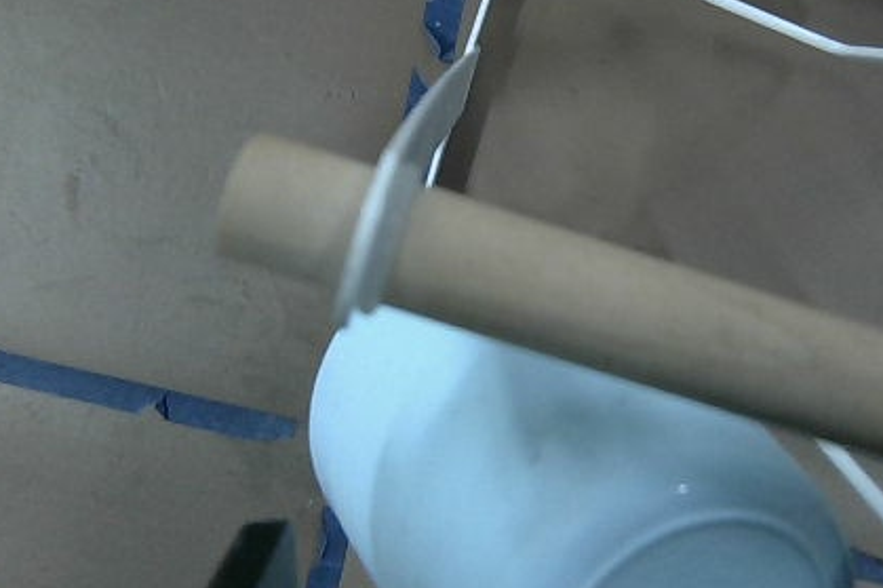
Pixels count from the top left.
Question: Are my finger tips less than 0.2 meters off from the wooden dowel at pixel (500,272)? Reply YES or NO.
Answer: YES

